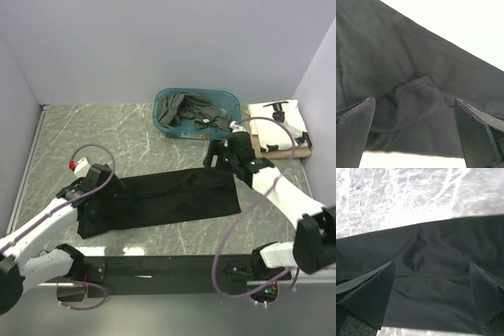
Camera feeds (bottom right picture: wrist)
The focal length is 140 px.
What's the lateral misalignment of the black shirt at (437, 270) relative to the jaws (millimetres)?
7 right
If the gripper moves 100 mm in the direction it points, is it still short of the black shirt at (437, 270), or not?
Nope.
